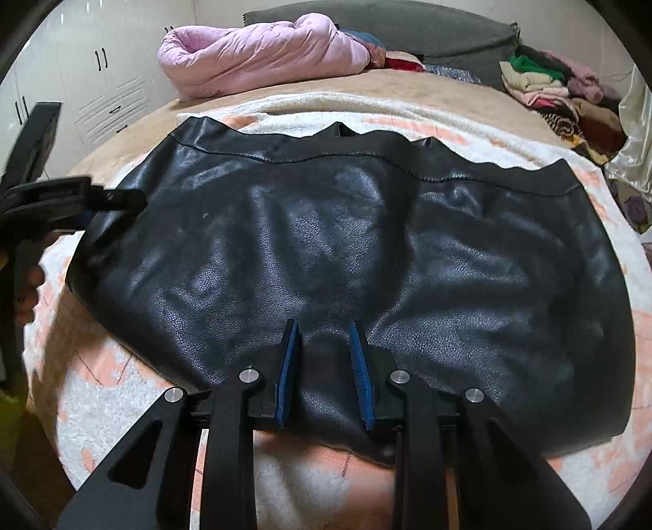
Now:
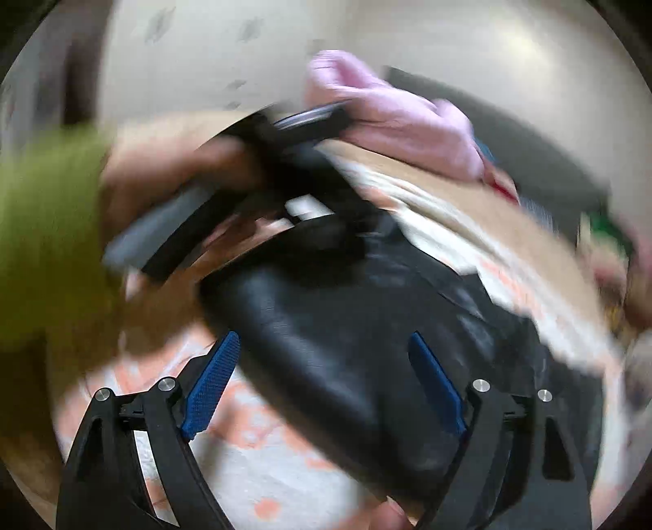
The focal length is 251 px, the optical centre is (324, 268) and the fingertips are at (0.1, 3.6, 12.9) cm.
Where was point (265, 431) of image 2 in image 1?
[124, 365]
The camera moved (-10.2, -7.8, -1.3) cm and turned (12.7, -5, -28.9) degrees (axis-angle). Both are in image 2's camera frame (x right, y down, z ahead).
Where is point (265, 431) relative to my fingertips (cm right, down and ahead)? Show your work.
Match in image 1: (124, 365)
Lens distortion: too large to triangulate
Estimated depth: about 14.0 cm
Right of the camera: about -4.0 cm
Down from the camera: about 11.1 cm
Offset = (right, down, depth) - fingertips = (-4.0, 11.1, 14.0) - (0.1, 3.6, 12.9) = (-4.1, 7.5, 1.1) cm
Would closing now pinch that exact spot? no
